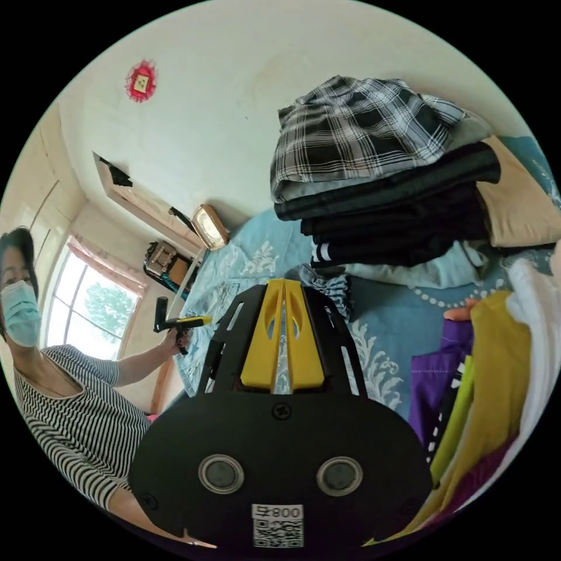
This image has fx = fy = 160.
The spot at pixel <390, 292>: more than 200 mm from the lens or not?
Yep
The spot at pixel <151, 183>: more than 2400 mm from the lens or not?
Nope
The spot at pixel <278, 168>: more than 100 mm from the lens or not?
Yep
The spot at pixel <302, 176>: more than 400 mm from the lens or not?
Nope
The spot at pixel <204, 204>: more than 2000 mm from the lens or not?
Nope
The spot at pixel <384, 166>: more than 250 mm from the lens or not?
Nope
